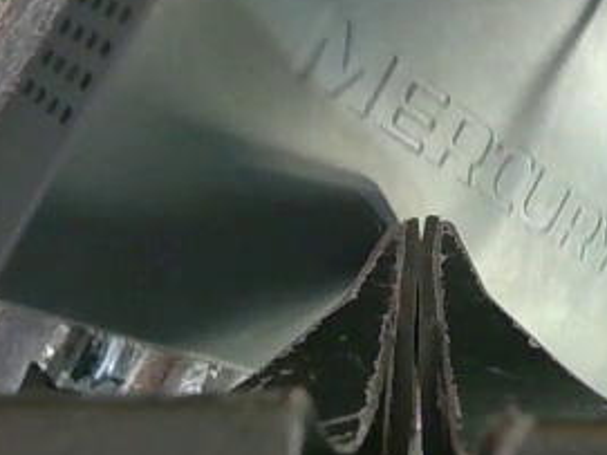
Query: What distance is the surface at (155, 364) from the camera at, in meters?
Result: approx. 0.165 m
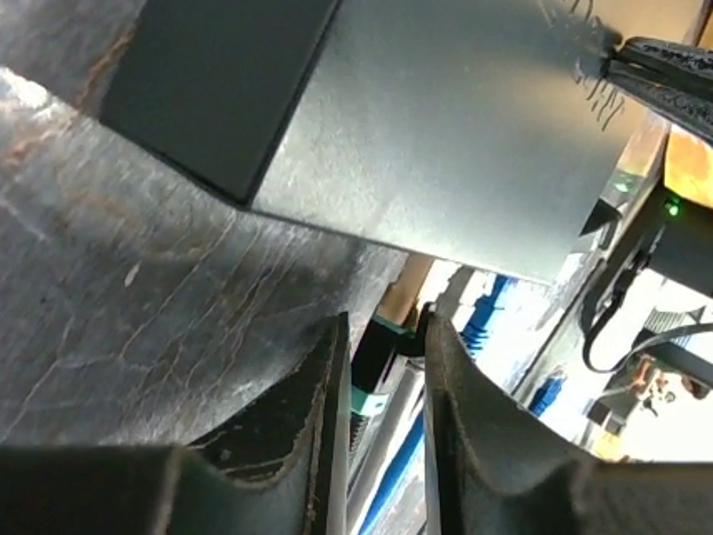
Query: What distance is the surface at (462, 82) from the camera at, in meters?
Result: approx. 0.089 m
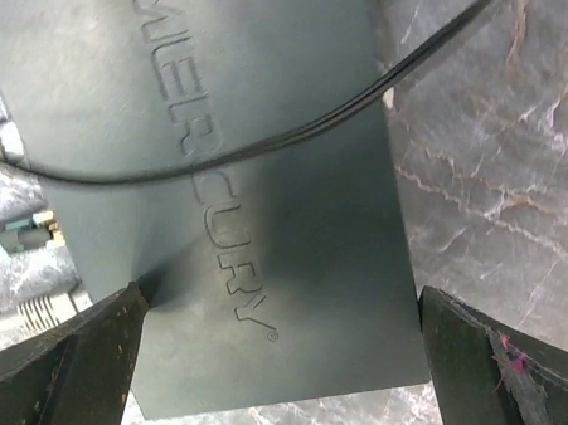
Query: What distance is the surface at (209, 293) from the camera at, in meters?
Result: approx. 0.148 m
